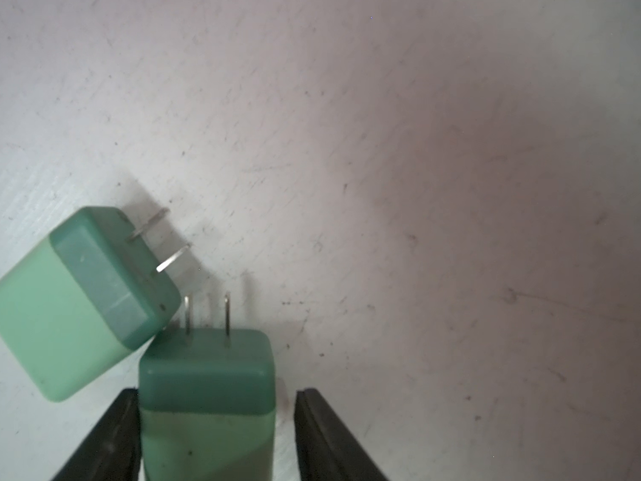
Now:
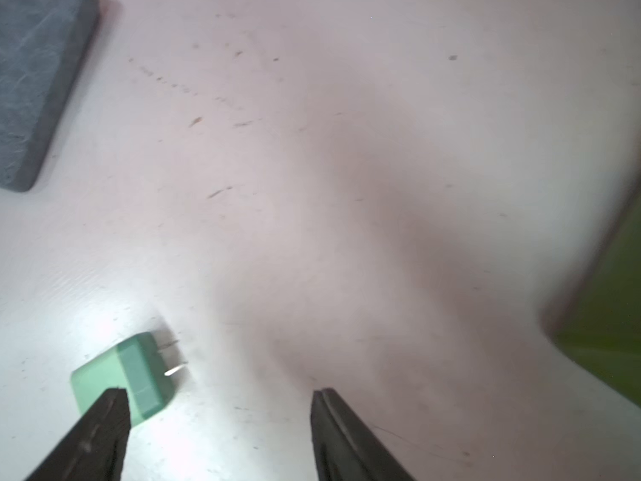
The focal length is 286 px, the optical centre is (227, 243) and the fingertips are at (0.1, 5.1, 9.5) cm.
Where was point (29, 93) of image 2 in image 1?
out of view
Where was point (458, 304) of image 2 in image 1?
out of view
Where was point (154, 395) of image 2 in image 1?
[140, 306]
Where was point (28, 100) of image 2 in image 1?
out of view
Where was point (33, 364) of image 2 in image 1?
out of view
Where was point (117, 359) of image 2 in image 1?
[55, 257]
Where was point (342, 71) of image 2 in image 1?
out of view
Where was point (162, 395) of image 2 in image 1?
[154, 305]
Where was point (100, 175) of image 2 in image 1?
out of view
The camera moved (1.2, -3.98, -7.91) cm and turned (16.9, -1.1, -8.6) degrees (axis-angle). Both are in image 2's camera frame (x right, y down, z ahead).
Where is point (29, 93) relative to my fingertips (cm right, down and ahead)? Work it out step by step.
Same point in image 1: out of view, so can't triangulate
Depth by eye: about 20.2 cm
Right of the camera: about -14.0 cm
Down from the camera: about -9.9 cm
Offset = (right, down, depth) - fingertips = (-14.0, -9.9, 20.2) - (0.1, 5.1, 9.5) = (-14.1, -15.0, 10.7) cm
Is that point where the fingertips would close? no
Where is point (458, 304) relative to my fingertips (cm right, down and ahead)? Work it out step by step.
Same point in image 1: out of view, so can't triangulate
Depth by eye: about 17.6 cm
Right of the camera: about 14.2 cm
Down from the camera: about 3.5 cm
Offset = (right, down, depth) - fingertips = (14.2, 3.5, 17.6) - (0.1, 5.1, 9.5) = (14.1, -1.6, 8.1) cm
Is that point where the fingertips would close? no
